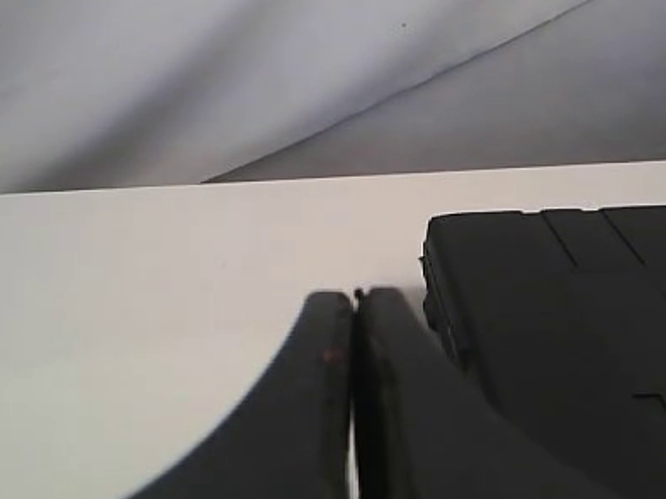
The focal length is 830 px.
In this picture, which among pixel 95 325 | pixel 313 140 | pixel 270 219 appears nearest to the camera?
pixel 95 325

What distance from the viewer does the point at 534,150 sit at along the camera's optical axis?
1.041 metres

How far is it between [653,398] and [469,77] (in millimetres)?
683

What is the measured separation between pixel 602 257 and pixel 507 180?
26.1cm

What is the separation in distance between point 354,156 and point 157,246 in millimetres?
435

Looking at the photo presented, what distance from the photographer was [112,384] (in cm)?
48.0

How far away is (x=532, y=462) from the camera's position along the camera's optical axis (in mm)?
75

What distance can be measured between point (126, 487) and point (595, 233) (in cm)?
28.9

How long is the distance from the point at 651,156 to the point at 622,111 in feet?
0.262

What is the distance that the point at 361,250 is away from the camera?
0.609 meters

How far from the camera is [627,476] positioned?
31.1cm

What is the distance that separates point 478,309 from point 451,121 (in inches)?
24.46

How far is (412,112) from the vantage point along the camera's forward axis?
993 mm

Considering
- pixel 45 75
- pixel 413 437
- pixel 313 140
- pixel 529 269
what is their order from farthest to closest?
pixel 313 140 > pixel 45 75 > pixel 529 269 > pixel 413 437

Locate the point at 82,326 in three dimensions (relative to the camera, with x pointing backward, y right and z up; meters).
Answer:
(-0.532, -0.155, -0.047)

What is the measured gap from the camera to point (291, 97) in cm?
96.2

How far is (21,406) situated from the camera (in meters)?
0.466

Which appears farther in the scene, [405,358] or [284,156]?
[284,156]

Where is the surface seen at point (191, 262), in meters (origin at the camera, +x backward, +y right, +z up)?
(-0.600, -0.101, -0.009)

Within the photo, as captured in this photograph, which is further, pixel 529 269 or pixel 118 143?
pixel 118 143

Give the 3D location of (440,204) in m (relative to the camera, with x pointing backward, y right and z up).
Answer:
(-0.677, 0.088, 0.037)

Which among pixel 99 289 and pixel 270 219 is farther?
pixel 270 219

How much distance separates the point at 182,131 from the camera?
96.3cm
